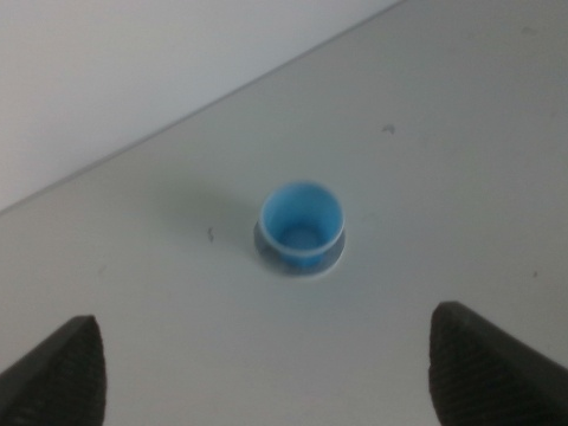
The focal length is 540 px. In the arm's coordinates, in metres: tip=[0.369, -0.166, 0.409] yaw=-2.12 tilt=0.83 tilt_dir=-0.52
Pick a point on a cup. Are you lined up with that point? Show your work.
Cup: at (301, 225)
Spot straight below the gripper: below the image
Error right in the image: about 0.027 m
Error up in the image: about 0.202 m
Image right, in the arm's axes = (cos(yaw), sin(yaw)) = (cos(-2.12), sin(-2.12)) = (-0.522, -0.853)
Image up, in the arm's axes = (-sin(yaw), cos(yaw)) = (0.853, -0.522)
Move = error right * image right + error up * image up = 0.027 * (-0.522, -0.853) + 0.202 * (0.853, -0.522) = (0.158, -0.128) m
Goal = tip + move = (0.369, -0.166) + (0.158, -0.128) = (0.527, -0.294) m
Distance to move = sqrt(0.158^2 + (-0.128)^2) = 0.203 m
Lined up (within 0.02 m)? 0.203 >= 0.02, so no
